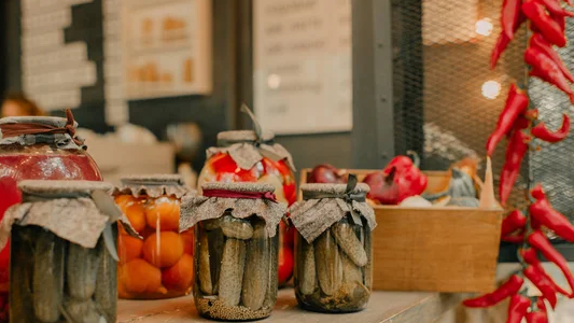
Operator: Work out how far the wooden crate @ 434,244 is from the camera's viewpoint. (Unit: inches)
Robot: 50.9 in
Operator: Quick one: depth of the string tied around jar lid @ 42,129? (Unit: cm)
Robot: 101.5 cm
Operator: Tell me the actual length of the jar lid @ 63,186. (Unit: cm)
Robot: 9.3 cm
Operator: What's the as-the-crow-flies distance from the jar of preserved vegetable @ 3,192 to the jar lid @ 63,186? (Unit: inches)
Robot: 6.1 in
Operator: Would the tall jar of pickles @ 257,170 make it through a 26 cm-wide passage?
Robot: yes
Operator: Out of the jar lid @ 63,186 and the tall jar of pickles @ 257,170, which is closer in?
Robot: the jar lid
